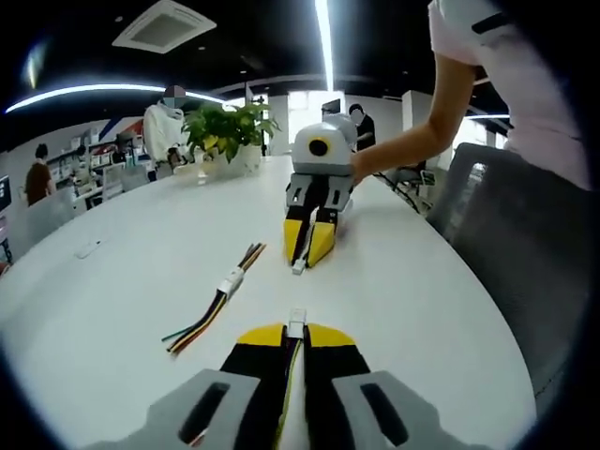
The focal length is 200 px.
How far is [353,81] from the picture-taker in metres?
3.37

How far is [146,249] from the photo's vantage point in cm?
21.7

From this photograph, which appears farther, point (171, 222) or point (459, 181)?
point (171, 222)

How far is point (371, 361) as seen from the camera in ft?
0.32

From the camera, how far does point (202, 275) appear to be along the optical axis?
6.96 inches

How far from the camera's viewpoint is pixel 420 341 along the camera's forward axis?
4.03 inches

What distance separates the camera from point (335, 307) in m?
0.14

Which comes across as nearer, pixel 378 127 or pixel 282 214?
pixel 282 214

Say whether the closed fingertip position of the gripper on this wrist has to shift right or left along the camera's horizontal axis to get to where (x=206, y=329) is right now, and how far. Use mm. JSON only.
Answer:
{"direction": "left", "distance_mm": 64}

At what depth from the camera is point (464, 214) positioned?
220 millimetres

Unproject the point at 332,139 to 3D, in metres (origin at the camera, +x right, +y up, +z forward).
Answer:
(0.039, 0.109, 0.212)

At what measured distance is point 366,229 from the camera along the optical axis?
0.27 metres

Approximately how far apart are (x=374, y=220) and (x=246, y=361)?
0.940ft

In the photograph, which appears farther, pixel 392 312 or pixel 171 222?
pixel 171 222

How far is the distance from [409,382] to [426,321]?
0.184 ft

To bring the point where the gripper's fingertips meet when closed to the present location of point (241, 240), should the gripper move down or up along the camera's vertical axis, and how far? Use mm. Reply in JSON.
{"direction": "up", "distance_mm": 40}

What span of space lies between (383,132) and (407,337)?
16.694 ft

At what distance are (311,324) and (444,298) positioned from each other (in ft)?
0.41

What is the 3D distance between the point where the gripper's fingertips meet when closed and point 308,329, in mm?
21

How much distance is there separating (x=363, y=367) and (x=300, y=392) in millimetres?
46

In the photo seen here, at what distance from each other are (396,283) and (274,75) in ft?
16.24

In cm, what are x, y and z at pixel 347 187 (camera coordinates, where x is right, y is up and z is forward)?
(6.0, 5.7, 23.9)

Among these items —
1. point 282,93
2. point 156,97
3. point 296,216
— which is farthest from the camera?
point 282,93

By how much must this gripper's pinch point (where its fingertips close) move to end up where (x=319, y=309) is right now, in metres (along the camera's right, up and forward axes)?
(0.018, -0.008, 0.017)

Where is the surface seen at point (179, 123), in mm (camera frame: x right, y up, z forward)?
(-904, 821, 1117)

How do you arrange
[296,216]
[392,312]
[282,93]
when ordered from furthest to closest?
[282,93] > [296,216] > [392,312]

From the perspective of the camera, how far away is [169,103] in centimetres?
101.6
